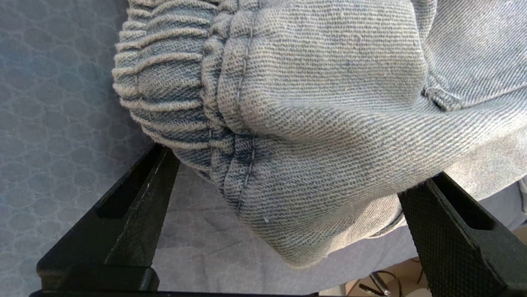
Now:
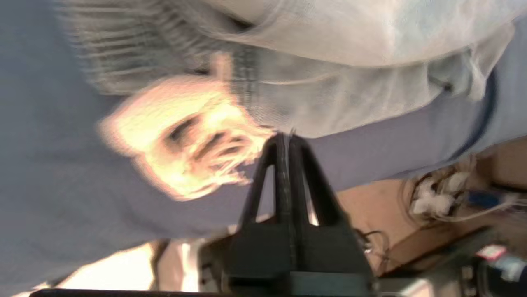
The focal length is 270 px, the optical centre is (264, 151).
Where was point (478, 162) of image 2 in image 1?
hidden
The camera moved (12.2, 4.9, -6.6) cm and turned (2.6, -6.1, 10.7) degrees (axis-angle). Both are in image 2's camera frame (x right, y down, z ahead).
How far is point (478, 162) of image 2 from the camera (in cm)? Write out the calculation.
In image 1: hidden, so can't triangulate
Depth ≈ 120.4 cm
